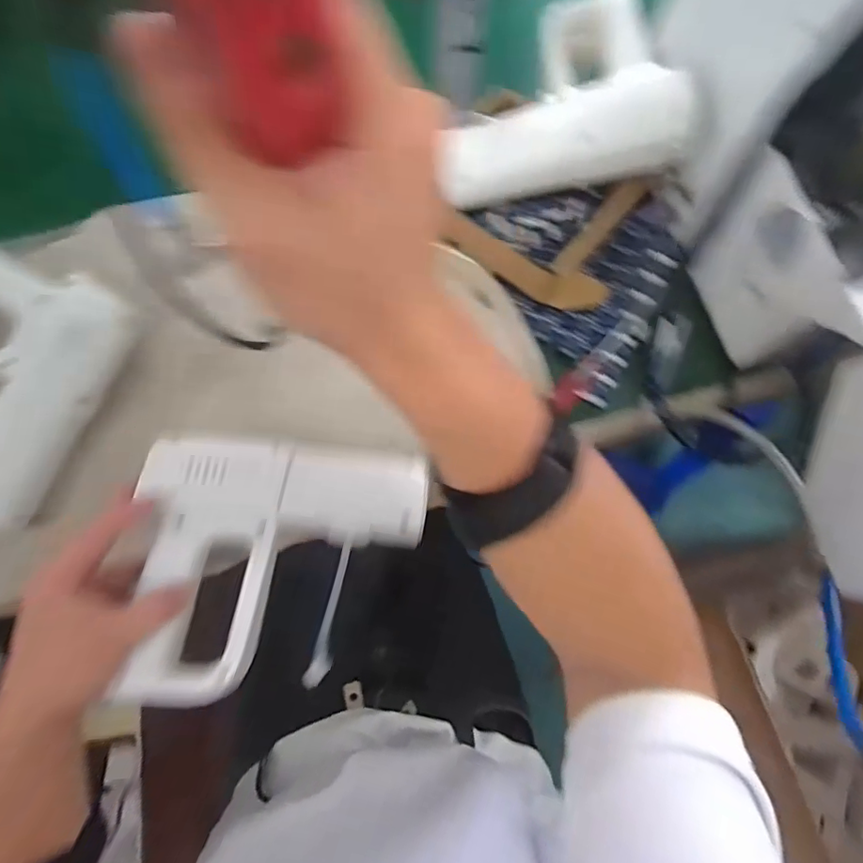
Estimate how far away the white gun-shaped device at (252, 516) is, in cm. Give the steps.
Edge pixels: (134, 497), (427, 497)
Physical size ≈ 21.7 cm
Apparent size = 427 - 134 = 293 px
Focal length ≈ 550 px
Distance from the camera = focal length × physical size / apparent size = 550 × 21.7 / 293 = 40.7 cm
